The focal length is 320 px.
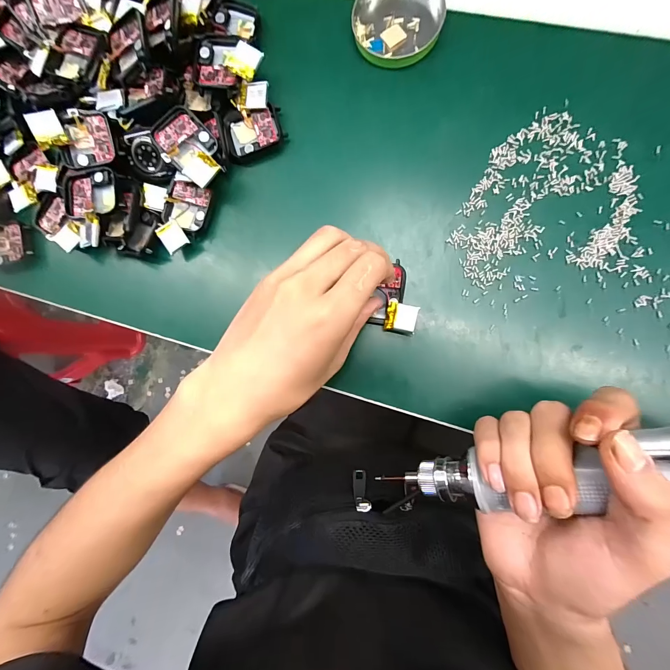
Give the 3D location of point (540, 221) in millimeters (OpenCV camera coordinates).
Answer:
(145, -80, 224)

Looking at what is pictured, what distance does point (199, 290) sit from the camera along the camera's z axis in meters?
0.269

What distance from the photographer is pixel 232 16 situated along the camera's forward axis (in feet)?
0.831

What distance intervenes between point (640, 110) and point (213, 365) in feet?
1.087

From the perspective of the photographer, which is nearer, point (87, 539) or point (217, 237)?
point (87, 539)

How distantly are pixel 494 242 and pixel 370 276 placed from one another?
0.381 feet

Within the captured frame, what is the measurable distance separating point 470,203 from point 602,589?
0.750ft

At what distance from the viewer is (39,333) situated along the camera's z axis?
77.1 cm

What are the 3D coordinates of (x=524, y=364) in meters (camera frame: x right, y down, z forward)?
(0.133, 0.020, 0.223)

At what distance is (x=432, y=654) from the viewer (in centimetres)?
22.6

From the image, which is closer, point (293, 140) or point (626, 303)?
point (626, 303)

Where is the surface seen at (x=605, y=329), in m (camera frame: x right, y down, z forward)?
(0.185, -0.004, 0.218)

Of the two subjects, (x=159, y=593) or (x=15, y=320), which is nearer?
(x=15, y=320)

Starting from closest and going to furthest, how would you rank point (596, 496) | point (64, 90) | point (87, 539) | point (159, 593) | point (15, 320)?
point (596, 496) < point (87, 539) < point (64, 90) < point (15, 320) < point (159, 593)

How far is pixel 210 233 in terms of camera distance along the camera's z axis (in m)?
0.255

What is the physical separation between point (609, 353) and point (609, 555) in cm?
13.1

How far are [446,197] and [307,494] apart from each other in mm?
319

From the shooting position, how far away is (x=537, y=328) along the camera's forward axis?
0.224 m

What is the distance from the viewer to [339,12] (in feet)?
0.817

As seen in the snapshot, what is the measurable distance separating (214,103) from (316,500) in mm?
379

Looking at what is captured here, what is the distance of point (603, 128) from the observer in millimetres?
220

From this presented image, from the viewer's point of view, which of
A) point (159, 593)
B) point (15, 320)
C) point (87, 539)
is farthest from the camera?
point (159, 593)

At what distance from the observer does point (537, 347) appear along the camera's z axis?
223 mm
